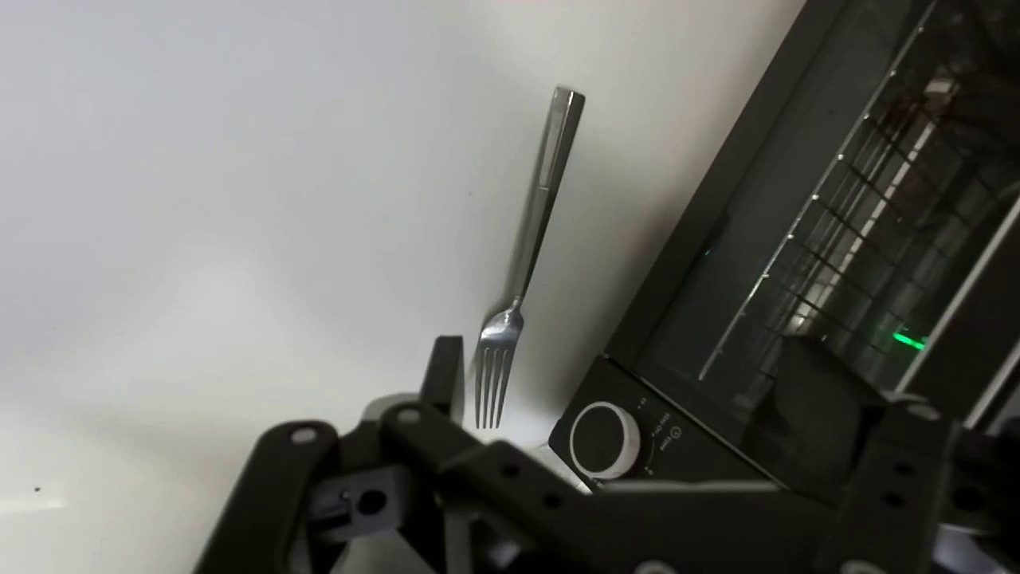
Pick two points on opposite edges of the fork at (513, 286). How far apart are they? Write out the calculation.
True span ≈ 21.5 cm
Edge pixels: (477, 425), (566, 88)
Span in the image = √((566 - 477)² + (425 - 88)²) = 349 px
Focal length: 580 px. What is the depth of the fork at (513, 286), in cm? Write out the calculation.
Depth = focal length × true span / span in the image = 580 × 21.5 / 349 = 35.7 cm
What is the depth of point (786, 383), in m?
0.158
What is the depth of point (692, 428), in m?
0.312
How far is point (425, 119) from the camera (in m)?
0.301
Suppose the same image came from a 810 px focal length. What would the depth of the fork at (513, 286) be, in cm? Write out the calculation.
Depth = focal length × true span / span in the image = 810 × 21.5 / 349 = 49.9 cm
